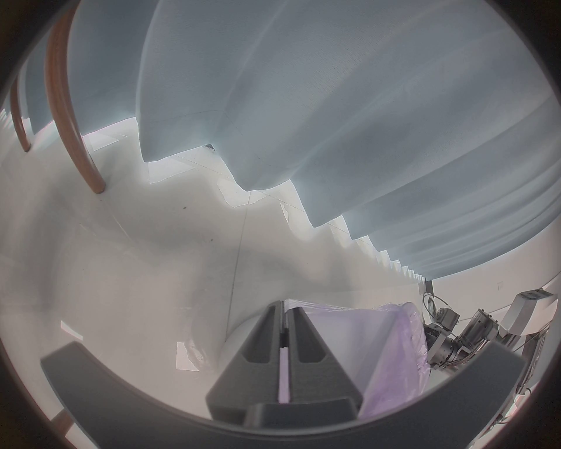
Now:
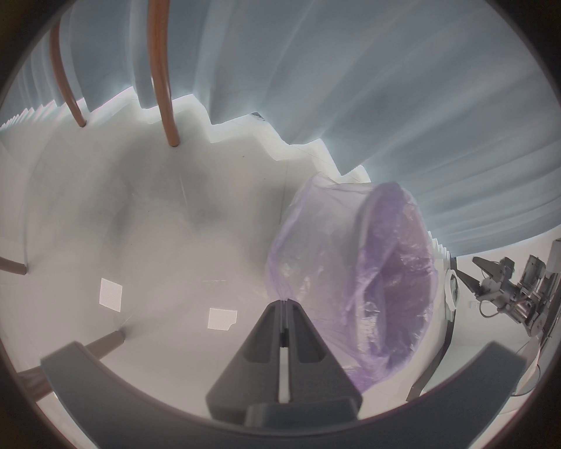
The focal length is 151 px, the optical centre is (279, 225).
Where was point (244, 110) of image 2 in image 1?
[191, 141]
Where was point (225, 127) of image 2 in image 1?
[166, 164]
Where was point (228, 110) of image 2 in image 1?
[167, 142]
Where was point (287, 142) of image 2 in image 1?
[244, 187]
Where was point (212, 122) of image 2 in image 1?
[145, 158]
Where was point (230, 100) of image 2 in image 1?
[168, 129]
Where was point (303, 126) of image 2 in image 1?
[265, 169]
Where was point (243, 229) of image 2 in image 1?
[180, 315]
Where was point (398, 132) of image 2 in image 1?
[390, 179]
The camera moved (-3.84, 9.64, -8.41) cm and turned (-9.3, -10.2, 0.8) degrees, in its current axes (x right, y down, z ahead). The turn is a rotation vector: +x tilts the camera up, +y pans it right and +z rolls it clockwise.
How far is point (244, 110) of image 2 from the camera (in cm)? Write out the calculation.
Match in image 1: (191, 141)
Lens distortion: too large to triangulate
Depth by eye: about 31.9 cm
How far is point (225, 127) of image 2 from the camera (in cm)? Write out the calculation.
Match in image 1: (166, 164)
Lens distortion: too large to triangulate
Depth by eye: about 34.9 cm
